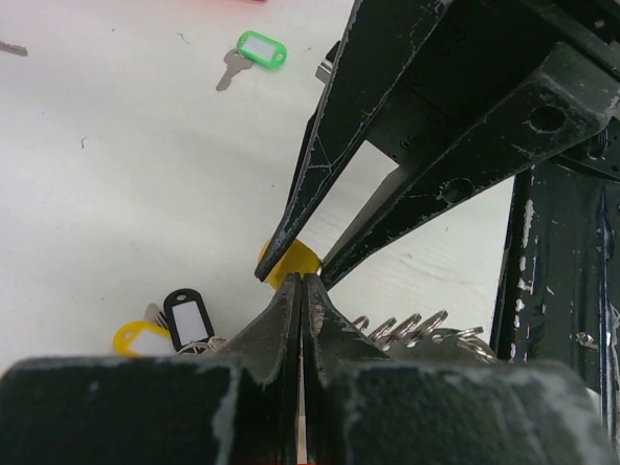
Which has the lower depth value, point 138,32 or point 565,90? point 565,90
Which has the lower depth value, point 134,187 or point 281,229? point 281,229
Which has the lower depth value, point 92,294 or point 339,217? point 92,294
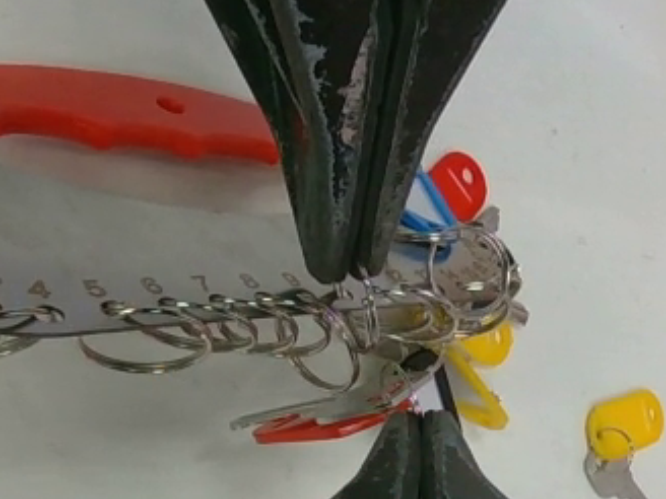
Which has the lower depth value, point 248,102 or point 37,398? point 37,398
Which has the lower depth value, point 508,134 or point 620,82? point 508,134
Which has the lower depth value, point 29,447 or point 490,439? point 29,447
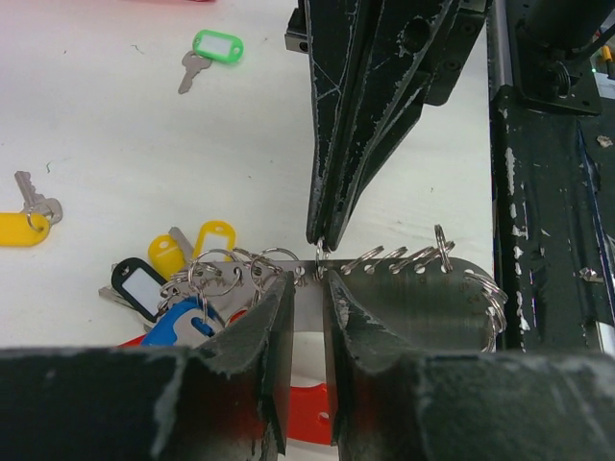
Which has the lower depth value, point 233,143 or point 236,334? point 236,334
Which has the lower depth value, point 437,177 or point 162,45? point 437,177
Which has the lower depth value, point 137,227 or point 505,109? point 137,227
